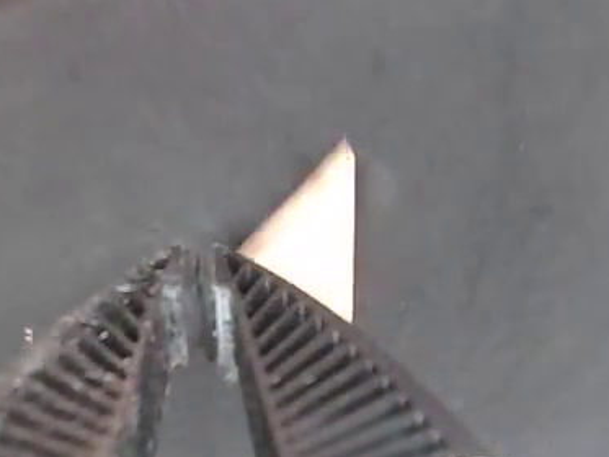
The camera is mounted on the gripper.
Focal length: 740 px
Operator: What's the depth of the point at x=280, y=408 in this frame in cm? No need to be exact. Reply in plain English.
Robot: I'd estimate 9 cm.
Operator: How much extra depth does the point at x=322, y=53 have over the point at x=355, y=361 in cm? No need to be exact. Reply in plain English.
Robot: Roughly 3 cm farther from the camera.
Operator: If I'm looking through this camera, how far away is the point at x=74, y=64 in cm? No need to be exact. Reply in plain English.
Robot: Roughly 12 cm.
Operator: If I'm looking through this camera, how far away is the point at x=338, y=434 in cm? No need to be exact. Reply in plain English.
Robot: Roughly 9 cm from the viewpoint.
